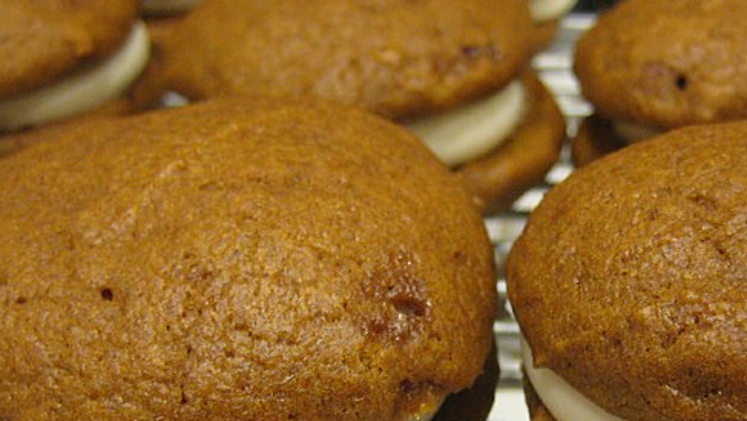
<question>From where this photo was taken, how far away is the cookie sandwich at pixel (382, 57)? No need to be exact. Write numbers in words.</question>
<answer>twenty-five centimetres</answer>
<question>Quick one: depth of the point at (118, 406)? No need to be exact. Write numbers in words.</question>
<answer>eighteen centimetres</answer>
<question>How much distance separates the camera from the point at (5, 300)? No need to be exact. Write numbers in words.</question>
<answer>nineteen centimetres</answer>
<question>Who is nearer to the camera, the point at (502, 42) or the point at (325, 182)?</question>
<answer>the point at (325, 182)</answer>
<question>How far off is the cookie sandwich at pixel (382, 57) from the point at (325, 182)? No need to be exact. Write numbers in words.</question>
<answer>six centimetres</answer>
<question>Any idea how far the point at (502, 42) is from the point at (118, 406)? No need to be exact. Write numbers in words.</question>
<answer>eleven centimetres</answer>
